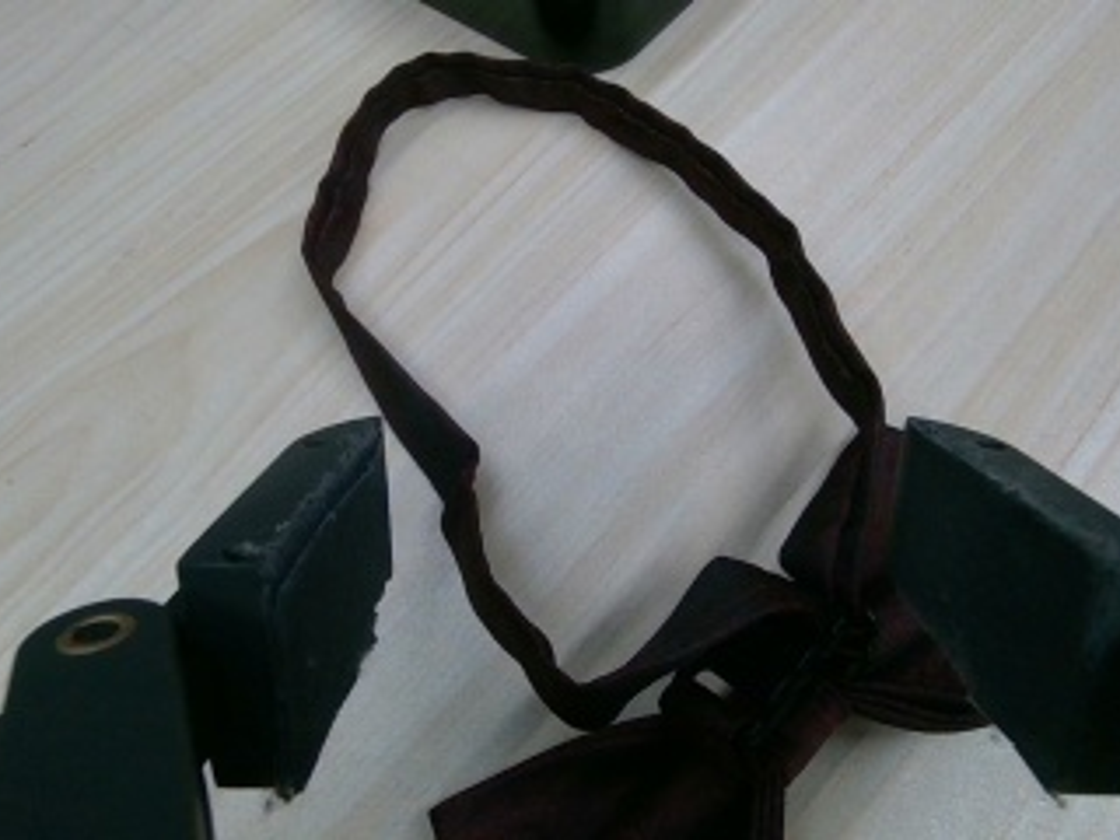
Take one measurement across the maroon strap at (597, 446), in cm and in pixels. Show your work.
Real size ≈ 9.2 cm
Endpoints: (436, 484), (876, 382)
Size in pixels = sqrt((876 - 436)^2 + (484 - 382)^2) = 452 px
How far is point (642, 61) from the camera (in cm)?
20.2
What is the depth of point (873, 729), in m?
0.132
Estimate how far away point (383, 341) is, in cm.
17.4
